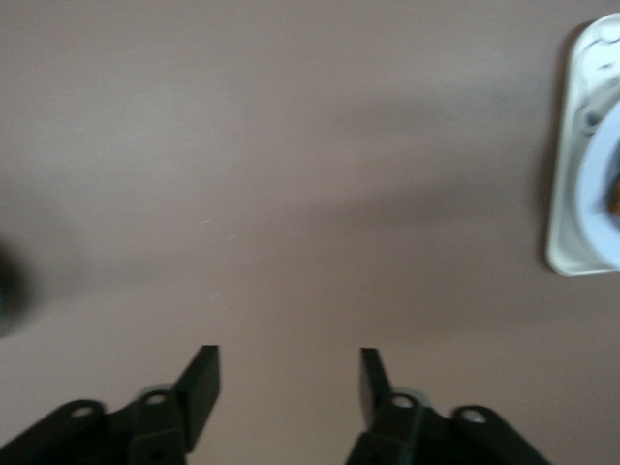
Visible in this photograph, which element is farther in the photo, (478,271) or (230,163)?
(478,271)

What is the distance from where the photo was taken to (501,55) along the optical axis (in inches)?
14.52

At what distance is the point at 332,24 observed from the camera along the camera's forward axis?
0.35 metres

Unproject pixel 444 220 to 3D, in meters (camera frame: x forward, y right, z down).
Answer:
(0.413, 0.144, -0.018)

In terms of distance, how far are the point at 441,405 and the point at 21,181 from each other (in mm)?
546

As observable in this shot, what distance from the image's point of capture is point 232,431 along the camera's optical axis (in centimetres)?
47.6

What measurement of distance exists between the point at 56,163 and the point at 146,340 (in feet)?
0.70

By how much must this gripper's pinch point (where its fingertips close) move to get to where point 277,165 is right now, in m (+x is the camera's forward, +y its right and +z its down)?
(0.222, -0.026, -0.136)

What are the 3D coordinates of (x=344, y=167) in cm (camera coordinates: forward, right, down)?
(39.1, 3.3, -7.2)

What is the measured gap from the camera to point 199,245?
1.329 ft

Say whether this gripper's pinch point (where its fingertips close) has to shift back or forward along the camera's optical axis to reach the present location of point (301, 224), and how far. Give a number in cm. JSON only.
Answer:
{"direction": "forward", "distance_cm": 24.1}

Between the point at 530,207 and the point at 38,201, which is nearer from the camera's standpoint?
the point at 38,201

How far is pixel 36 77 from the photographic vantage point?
351 mm

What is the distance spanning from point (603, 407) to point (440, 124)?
44.3cm

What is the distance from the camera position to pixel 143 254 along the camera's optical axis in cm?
40.5

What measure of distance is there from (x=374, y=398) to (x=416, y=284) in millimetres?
326

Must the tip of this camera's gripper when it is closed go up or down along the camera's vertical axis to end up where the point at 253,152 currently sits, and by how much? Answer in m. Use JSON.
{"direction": "up", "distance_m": 0.148}

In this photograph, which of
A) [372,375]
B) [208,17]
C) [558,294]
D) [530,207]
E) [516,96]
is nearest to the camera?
[372,375]

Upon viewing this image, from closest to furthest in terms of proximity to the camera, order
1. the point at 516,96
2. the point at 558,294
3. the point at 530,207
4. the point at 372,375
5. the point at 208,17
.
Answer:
the point at 372,375, the point at 208,17, the point at 516,96, the point at 530,207, the point at 558,294

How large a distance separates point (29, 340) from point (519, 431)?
624 mm

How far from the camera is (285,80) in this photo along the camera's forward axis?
0.36 metres

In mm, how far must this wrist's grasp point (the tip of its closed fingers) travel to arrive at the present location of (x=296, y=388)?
324

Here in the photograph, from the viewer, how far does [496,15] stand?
359 millimetres

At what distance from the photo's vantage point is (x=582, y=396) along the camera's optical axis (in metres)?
0.49

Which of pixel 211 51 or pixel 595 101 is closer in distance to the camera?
pixel 211 51

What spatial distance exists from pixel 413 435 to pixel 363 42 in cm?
35.5

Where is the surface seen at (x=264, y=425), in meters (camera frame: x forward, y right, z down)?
(0.476, -0.061, 0.241)
